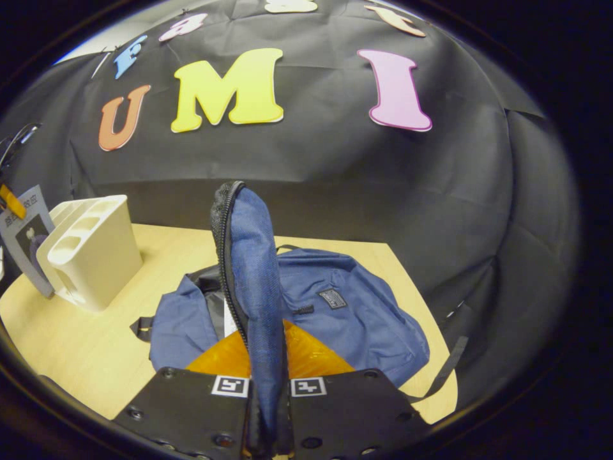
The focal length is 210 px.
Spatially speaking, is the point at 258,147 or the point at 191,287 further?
the point at 258,147

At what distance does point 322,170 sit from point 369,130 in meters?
0.167

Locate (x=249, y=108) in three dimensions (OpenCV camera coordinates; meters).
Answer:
(-0.129, -0.368, 0.458)

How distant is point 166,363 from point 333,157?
1.782 feet

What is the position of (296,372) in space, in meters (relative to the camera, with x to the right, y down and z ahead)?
(-0.001, 0.074, 0.077)

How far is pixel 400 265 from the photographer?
49.2 cm

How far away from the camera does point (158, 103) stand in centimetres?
44.0

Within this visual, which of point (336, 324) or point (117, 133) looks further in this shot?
point (117, 133)

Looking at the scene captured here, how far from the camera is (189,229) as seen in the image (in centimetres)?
59.5

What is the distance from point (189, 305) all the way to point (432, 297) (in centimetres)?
70.9

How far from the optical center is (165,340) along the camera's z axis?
18.7 cm

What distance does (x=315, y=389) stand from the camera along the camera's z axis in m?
0.058

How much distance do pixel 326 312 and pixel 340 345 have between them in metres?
0.056

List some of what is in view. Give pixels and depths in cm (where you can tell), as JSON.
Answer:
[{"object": "schoolbag", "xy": [355, 319], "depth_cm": 25.0}, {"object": "book", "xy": [23, 239]}, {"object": "bookshelf", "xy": [93, 255], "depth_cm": 21.4}, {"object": "wooden table", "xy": [74, 345]}]

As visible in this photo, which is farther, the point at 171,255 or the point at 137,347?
the point at 171,255

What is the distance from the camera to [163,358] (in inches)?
6.30

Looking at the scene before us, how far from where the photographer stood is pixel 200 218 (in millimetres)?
589

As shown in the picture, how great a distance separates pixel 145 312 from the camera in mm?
258
